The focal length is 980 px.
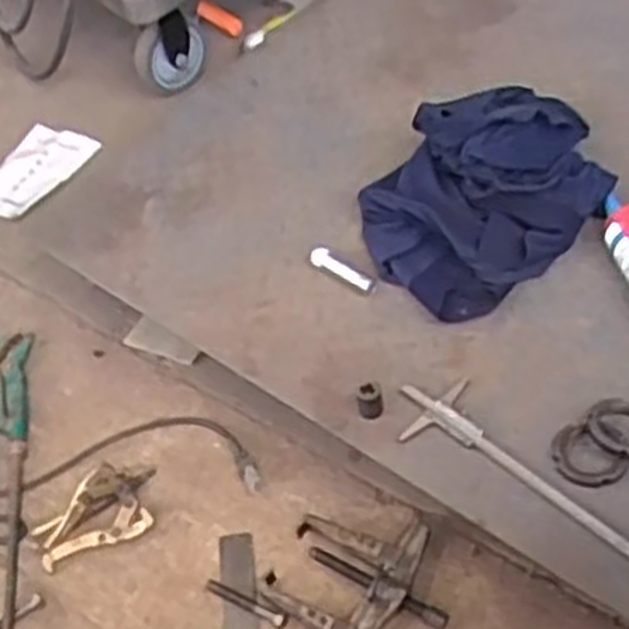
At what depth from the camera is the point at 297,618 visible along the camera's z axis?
3.127 feet

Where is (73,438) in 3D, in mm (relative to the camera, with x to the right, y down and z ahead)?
(-286, 147, 1154)

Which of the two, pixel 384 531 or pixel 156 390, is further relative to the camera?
pixel 156 390

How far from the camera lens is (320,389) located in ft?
3.355

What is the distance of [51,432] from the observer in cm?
115.8

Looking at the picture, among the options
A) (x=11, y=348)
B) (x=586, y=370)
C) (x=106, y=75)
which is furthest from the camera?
(x=106, y=75)

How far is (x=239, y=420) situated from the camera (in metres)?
1.137

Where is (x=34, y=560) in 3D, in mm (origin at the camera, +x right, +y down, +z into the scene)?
(-301, 265, 1033)

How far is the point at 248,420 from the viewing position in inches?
44.67

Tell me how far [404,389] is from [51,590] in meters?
0.429

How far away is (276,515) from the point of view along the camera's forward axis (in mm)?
1044

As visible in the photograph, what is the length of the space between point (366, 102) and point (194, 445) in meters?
0.518

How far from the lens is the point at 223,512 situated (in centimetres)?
105.7

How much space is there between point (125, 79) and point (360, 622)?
979mm

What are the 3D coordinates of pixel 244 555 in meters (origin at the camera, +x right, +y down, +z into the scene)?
(-0.075, 0.255, 1.016)

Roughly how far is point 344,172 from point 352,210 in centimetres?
7.0

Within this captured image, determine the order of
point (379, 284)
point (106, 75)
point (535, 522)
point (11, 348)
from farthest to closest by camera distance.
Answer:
point (106, 75) > point (11, 348) > point (379, 284) > point (535, 522)

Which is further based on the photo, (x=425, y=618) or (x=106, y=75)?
(x=106, y=75)

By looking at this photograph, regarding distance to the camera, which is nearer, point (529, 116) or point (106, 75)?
point (529, 116)

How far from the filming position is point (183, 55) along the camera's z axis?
152.8 centimetres

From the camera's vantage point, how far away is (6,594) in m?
1.011

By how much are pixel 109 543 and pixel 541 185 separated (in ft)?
2.062

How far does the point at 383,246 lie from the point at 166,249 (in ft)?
0.856
